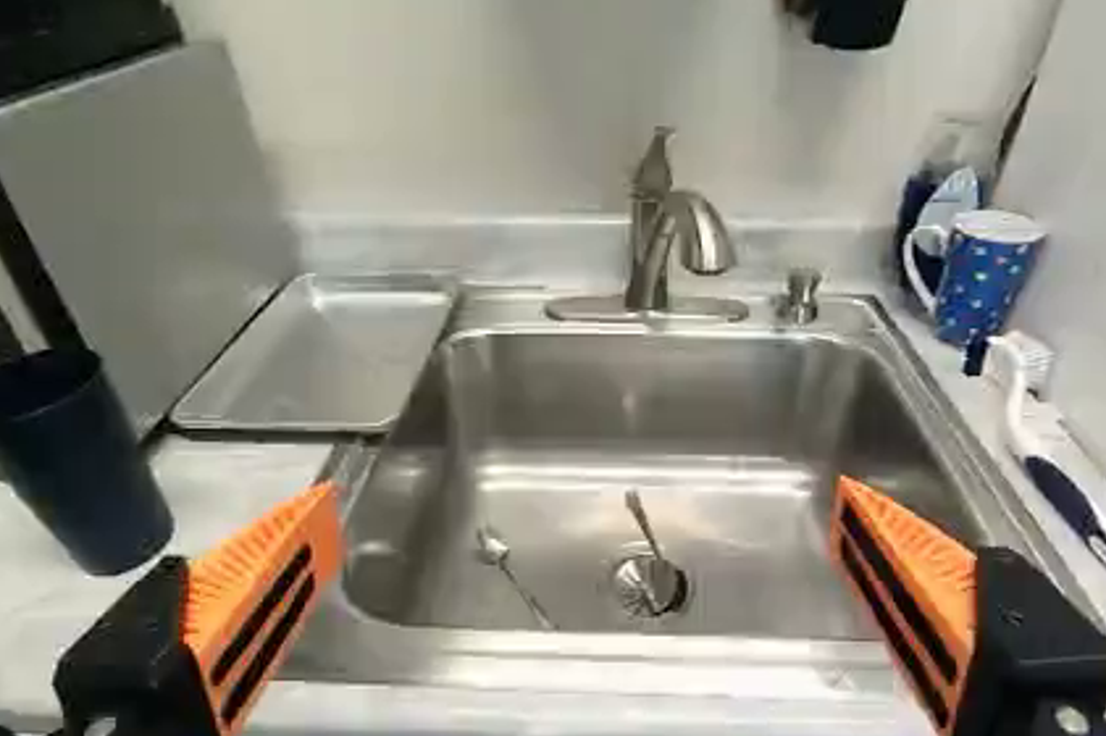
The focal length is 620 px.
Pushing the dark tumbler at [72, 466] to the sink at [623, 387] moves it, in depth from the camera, farther
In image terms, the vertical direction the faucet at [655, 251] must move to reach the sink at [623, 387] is down.
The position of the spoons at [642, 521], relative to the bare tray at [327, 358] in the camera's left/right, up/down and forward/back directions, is 14.2 in to the right, 7.8 in down and 2.1 in forward.
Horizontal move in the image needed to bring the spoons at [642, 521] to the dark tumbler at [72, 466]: left.
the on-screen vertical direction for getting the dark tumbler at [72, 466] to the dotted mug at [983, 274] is up
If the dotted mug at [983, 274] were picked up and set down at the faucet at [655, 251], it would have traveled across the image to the left.
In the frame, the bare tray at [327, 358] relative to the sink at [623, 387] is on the left.
